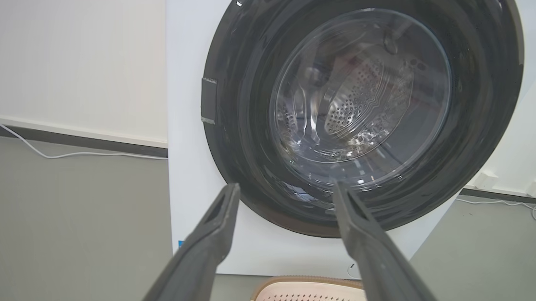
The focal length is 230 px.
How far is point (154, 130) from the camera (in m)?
1.005
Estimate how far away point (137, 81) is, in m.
0.894
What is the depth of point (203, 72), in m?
0.323
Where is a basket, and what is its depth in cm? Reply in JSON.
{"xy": [334, 294], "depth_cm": 48.5}
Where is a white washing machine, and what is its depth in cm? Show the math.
Location: (349, 85)
Opposite edges: (169, 133), (503, 133)
Size in pixels = 503 − 169 = 334 px
True size ≈ 54.2 cm
Depth = focal length × true size / size in pixels = 230 × 54.2 / 334 = 37.3 cm
